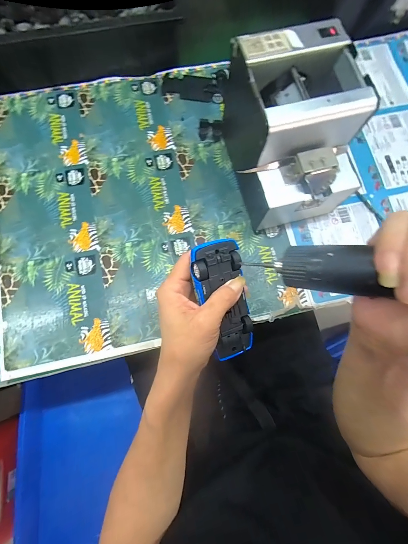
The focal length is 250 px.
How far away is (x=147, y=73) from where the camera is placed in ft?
1.485

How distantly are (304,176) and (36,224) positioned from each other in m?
0.378

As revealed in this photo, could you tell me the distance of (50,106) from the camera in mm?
415

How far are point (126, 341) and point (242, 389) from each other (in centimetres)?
24.8

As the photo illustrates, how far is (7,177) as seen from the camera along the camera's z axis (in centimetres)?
38.7

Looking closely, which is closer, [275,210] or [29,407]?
[275,210]

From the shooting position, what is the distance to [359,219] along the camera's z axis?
38.8cm

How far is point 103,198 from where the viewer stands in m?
0.387

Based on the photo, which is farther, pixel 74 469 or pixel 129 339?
pixel 74 469

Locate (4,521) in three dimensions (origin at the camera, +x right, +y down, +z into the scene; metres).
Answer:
(-0.558, 0.699, 0.698)

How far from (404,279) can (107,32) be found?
0.537 m

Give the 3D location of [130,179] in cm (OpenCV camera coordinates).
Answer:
(-11.6, -14.6, 39.3)

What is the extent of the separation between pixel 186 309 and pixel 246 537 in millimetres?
236

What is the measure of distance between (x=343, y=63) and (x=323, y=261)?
0.269 meters

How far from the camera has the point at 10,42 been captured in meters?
0.354

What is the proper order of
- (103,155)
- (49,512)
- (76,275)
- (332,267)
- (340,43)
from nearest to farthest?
(332,267), (340,43), (76,275), (103,155), (49,512)

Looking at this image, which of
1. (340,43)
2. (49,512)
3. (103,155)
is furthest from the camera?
(49,512)

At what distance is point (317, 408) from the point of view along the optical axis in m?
0.403

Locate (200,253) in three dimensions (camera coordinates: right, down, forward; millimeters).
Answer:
(-3, -18, 247)

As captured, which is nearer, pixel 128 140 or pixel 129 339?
pixel 129 339

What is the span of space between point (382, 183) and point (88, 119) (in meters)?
0.494

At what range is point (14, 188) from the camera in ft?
1.260

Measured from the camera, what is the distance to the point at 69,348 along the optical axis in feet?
1.110
